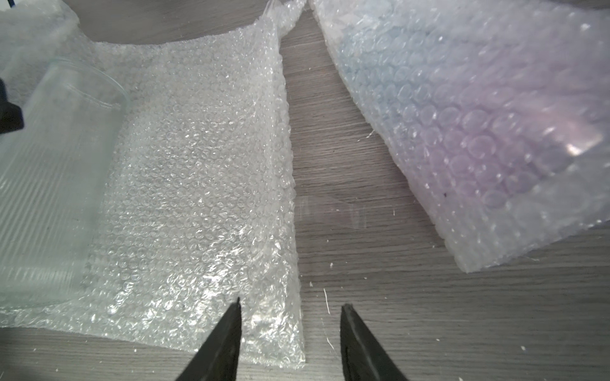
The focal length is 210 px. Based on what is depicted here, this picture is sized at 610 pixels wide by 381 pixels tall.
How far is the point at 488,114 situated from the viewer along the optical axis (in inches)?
3.54

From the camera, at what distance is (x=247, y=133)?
208mm

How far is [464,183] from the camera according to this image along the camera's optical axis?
98mm

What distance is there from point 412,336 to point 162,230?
220mm

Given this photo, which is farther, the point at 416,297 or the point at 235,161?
the point at 235,161

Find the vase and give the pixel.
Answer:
(50, 197)

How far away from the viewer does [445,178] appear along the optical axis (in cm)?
10.7

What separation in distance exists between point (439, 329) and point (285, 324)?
0.348 ft

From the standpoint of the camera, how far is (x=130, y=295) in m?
0.195

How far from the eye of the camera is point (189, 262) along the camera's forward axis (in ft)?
0.619

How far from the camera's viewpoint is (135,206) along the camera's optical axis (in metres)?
0.215

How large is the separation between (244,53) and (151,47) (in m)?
0.136

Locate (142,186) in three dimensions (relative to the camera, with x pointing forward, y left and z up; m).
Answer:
(0.220, 0.157, 0.005)

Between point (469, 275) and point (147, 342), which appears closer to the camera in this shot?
point (469, 275)

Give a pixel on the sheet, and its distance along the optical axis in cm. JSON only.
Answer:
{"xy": [198, 181], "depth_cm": 20.7}

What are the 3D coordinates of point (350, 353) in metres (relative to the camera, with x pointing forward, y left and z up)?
(0.079, -0.020, -0.056)

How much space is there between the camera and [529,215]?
7.8 centimetres
